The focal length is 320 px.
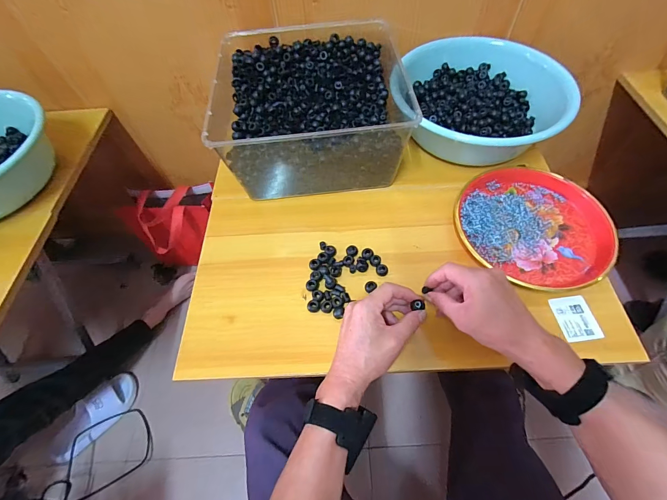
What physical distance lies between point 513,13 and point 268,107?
46.2 centimetres

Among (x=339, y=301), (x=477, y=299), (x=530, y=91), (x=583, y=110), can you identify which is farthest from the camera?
(x=583, y=110)

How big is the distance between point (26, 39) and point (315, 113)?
1.664 ft

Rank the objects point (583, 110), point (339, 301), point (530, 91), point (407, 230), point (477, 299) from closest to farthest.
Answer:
1. point (477, 299)
2. point (339, 301)
3. point (407, 230)
4. point (530, 91)
5. point (583, 110)

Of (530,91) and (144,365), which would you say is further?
(144,365)

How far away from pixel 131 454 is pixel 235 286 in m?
0.622

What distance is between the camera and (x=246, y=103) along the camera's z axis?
1.763 ft

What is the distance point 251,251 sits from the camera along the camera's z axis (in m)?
0.490

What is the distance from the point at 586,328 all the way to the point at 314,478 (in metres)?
0.380

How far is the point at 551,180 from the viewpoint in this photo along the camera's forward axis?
505 millimetres

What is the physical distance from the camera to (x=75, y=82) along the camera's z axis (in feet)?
2.049

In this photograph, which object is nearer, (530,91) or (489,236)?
(489,236)

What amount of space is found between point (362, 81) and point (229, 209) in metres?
0.328

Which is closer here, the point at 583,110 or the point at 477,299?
the point at 477,299

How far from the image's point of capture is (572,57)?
0.634m

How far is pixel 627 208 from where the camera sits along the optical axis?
0.818 m

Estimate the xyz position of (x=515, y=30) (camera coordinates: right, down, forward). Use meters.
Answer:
(0.332, -0.401, 0.574)

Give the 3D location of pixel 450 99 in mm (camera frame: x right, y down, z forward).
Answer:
(213, -275, 575)

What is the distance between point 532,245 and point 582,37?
18.41 inches

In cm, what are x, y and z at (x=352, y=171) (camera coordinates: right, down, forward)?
(3.1, -12.3, 49.6)

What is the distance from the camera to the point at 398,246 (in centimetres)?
48.4

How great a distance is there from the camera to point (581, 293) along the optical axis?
43.8 cm

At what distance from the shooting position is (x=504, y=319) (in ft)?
1.079
